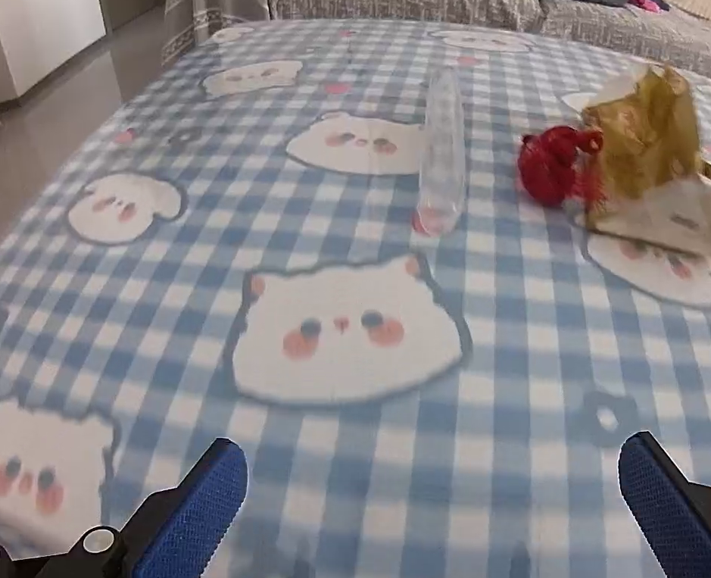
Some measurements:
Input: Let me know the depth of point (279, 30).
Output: 51.8 centimeters
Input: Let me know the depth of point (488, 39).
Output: 47.6 centimeters
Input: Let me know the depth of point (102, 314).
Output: 22.3 centimeters
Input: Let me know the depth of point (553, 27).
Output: 86.2 centimeters
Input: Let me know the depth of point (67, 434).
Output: 17.7 centimeters
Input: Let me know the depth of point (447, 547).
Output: 14.1 centimeters
